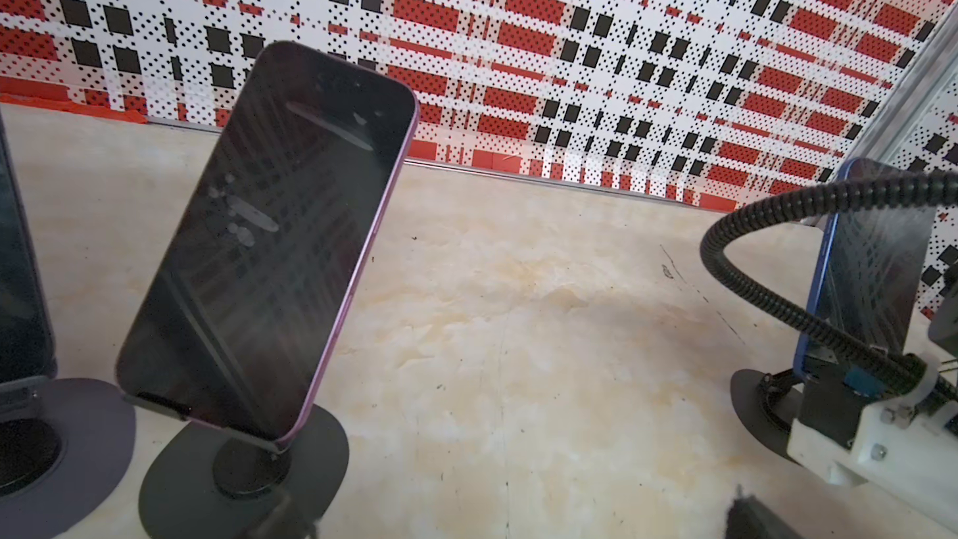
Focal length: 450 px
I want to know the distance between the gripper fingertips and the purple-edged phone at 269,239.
0.143 metres away.
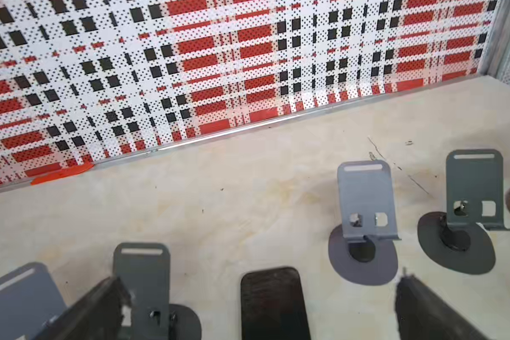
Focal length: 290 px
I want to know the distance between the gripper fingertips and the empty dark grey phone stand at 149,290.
0.210 metres away.
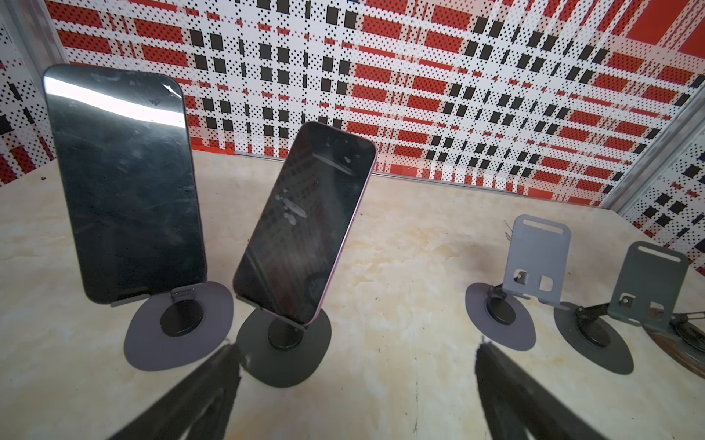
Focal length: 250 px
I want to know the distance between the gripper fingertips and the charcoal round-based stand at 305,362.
0.154 metres away.
